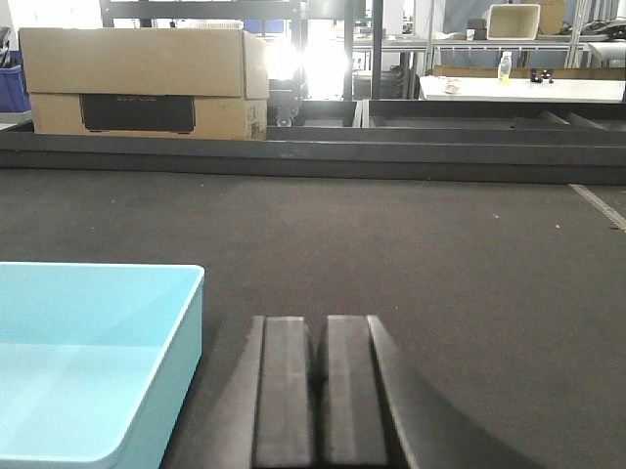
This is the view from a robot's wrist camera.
* **range to the spot at x=581, y=122 (cm):** 165.0
* **further back: the spot at x=533, y=134 or the spot at x=210, y=130:** spot at x=533, y=134
* **the spot at x=210, y=130 → the spot at x=581, y=122 length (cm):** 130.8
* **depth of the spot at x=292, y=358 (cm):** 9.5
* **farther from lens, the spot at x=95, y=318 or the spot at x=443, y=257:** spot at x=443, y=257
